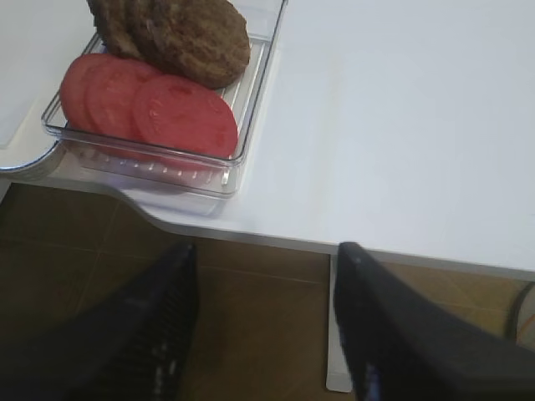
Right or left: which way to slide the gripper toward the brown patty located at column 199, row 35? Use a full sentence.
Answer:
In the photo, the brown patty located at column 199, row 35 is found to the left of the gripper.
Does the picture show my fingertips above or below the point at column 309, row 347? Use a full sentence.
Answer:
In the picture, the fingertips are above the point at column 309, row 347.
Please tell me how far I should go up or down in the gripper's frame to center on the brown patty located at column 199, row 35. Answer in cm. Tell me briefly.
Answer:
You'd move 6.1 cm up.
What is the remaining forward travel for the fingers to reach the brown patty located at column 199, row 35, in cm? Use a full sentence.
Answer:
To be level with the brown patty located at column 199, row 35, the gripper must still advance 24.7 cm.
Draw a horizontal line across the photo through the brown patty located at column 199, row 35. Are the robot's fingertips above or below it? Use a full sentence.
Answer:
In the photo, the robot's fingertips are below the brown patty located at column 199, row 35.
